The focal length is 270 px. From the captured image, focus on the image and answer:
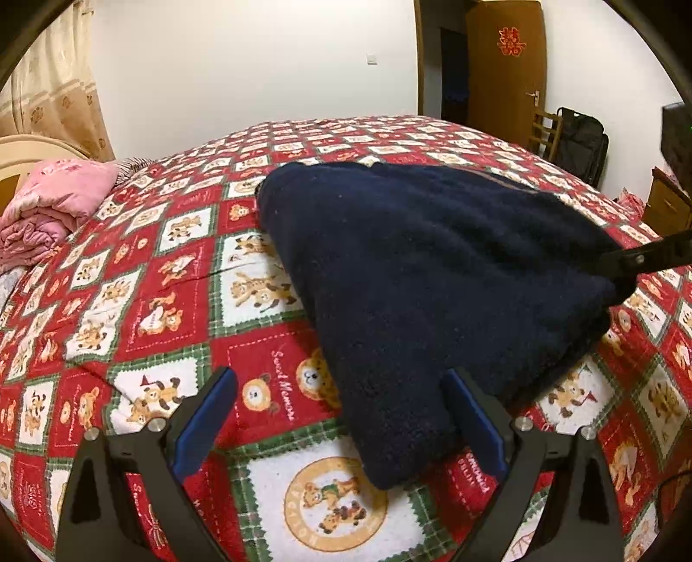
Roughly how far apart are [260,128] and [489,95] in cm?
233.5

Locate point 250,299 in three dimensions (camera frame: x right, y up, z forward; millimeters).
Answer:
(-71, -4, 205)

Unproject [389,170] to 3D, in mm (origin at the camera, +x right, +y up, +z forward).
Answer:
(53, 130, 249)

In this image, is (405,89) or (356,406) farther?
(405,89)

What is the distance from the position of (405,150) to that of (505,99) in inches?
92.08

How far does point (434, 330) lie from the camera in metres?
0.12

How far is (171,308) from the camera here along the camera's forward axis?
20.0 centimetres

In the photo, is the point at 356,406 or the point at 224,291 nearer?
the point at 356,406

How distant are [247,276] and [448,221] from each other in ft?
0.56

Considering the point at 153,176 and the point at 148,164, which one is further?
the point at 148,164

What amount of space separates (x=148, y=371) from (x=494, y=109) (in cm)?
297.3

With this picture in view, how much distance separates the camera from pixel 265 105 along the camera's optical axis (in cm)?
148.2

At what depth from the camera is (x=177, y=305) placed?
20.3cm

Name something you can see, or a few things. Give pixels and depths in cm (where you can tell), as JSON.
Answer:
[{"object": "red teddy-bear bedspread", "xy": [172, 302], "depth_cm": 20.6}, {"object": "folded pink blanket", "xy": [52, 202]}]

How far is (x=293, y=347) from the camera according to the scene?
0.17m

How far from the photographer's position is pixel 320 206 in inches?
6.87

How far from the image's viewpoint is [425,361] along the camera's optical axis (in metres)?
0.11

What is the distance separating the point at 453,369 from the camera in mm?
97
